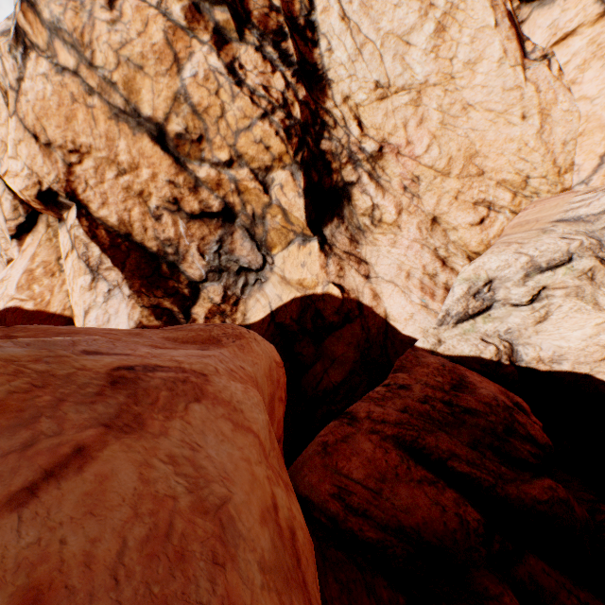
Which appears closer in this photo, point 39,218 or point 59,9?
point 59,9

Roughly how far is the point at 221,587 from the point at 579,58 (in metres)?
21.9

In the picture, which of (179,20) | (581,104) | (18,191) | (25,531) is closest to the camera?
(25,531)

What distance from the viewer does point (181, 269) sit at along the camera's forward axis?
1691 cm

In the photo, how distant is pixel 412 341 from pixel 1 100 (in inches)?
876

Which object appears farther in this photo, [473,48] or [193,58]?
[473,48]

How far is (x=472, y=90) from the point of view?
14617mm

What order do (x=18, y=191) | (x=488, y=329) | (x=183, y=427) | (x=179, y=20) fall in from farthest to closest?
1. (x=18, y=191)
2. (x=179, y=20)
3. (x=488, y=329)
4. (x=183, y=427)

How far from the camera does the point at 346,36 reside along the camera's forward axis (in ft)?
48.2

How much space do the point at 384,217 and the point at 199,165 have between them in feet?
30.6

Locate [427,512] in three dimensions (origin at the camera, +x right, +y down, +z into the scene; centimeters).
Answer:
(255, 428, 616)

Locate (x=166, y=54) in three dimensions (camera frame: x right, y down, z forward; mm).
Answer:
(-5581, -10209, 12445)

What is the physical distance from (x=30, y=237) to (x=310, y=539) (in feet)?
79.7

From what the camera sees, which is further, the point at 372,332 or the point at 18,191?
the point at 18,191

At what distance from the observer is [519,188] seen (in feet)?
47.3

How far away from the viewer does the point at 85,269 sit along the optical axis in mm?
14672

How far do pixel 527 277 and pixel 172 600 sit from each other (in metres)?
12.9

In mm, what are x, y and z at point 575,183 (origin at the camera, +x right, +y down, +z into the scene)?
(12650, -5503, 14031)

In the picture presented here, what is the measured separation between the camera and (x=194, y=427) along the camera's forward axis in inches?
83.4

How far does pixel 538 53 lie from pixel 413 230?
1065cm

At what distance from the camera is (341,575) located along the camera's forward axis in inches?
243

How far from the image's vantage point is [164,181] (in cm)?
1475

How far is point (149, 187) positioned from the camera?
14961mm
